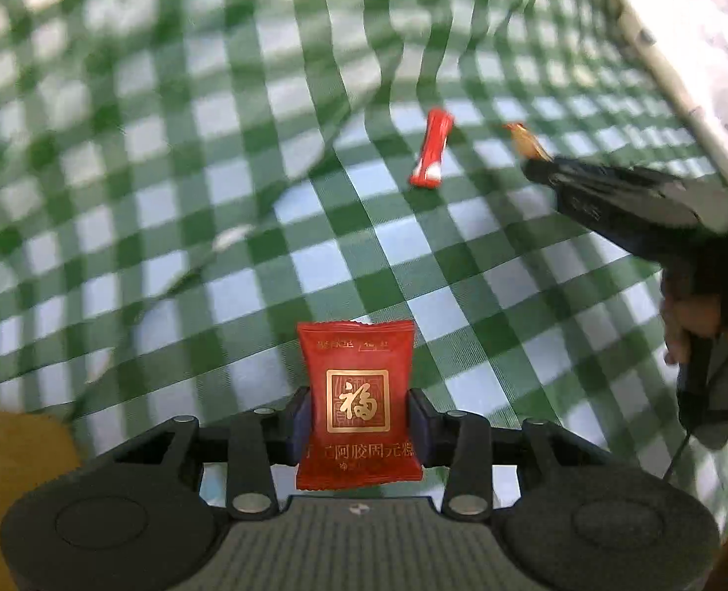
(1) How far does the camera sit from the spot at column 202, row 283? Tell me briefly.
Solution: Roughly 22.9 centimeters from the viewpoint.
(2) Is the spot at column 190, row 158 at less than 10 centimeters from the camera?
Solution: No.
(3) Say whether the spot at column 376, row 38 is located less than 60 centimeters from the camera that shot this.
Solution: Yes.
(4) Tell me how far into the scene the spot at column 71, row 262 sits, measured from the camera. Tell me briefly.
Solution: Depth: 22.4 centimeters.
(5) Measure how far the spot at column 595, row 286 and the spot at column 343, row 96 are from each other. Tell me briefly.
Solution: That's roughly 24.3 centimeters.
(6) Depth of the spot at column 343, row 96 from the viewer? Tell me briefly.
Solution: The depth is 25.7 centimeters.
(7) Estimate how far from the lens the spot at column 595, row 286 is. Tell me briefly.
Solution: Estimated at 24.0 centimeters.
